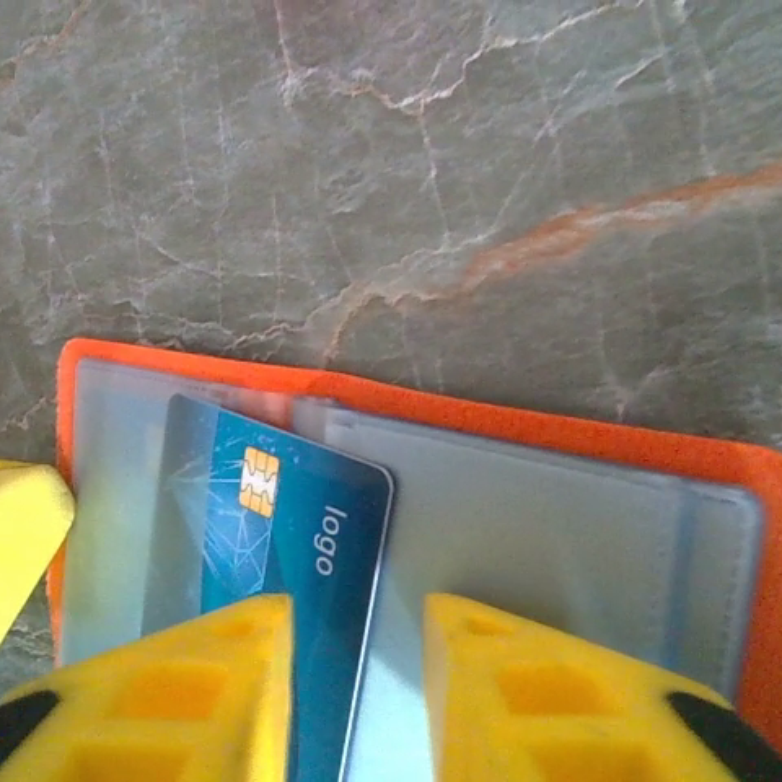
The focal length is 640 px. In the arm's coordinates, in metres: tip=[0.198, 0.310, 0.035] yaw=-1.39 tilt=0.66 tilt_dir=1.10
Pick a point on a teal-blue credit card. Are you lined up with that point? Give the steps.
Teal-blue credit card: pixel (271, 538)
Where the gripper would land if it went straight down: (389, 604)
Error right in the image ~ -0.022 m
Error up in the image ~ 0.008 m
Image right, in the arm's axes = (cos(yaw), sin(yaw)) = (cos(-1.39), sin(-1.39)) = (0.180, -0.984)
Image up, in the arm's axes = (-sin(yaw), cos(yaw)) = (0.984, 0.180)
Move = error right * image right + error up * image up = -0.022 * (0.180, -0.984) + 0.008 * (0.984, 0.180) = (0.004, 0.023) m
New position = tip + move = (0.198, 0.310) + (0.004, 0.023) = (0.202, 0.333) m
Length of the move = sqrt(0.004**2 + 0.023**2) = 0.023 m
Lined up (within 0.02 m)? 0.023 >= 0.02, so no
